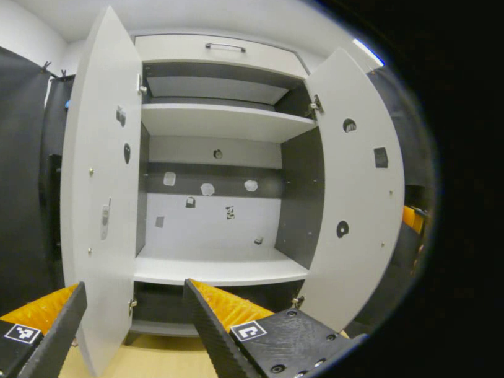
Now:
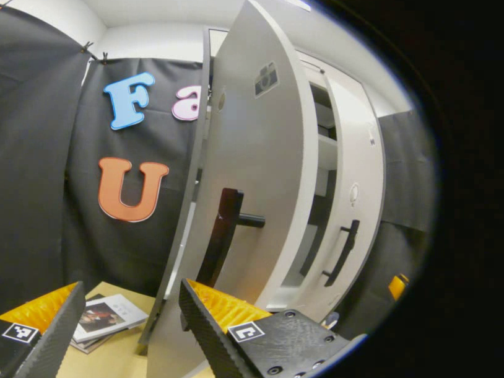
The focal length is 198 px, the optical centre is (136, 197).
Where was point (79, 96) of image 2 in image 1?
[44, 114]
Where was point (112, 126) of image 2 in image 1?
hidden
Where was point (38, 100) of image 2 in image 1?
[7, 122]
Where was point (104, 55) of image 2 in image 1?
[62, 72]
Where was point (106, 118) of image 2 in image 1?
hidden
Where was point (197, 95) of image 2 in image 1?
hidden
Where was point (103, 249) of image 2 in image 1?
hidden
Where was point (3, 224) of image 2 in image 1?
out of view
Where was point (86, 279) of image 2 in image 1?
hidden
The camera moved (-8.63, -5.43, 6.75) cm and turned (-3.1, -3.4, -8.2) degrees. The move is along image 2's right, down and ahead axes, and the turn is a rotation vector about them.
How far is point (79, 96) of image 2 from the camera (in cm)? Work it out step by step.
In image 1: (44, 114)
Lens distortion: too large to triangulate
Depth by eye ~ 85.8 cm
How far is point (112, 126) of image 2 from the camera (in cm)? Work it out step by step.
In image 1: hidden, so can't triangulate
Depth by eye ~ 88.2 cm
